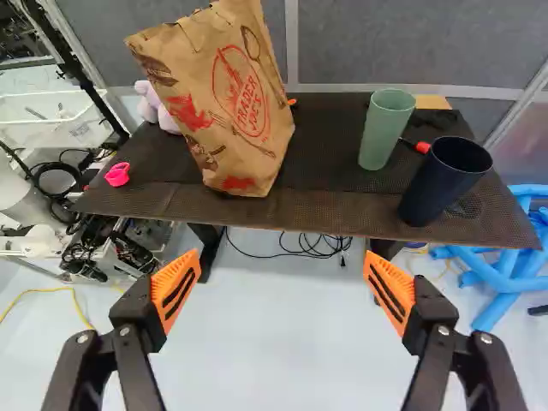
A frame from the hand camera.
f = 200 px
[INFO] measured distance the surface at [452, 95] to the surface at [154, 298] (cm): 111.6
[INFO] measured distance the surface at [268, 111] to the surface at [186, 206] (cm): 33.4
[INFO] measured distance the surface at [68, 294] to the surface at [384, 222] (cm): 160.9
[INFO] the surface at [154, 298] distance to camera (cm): 12.2
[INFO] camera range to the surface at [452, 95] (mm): 778
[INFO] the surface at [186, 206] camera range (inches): 20.4
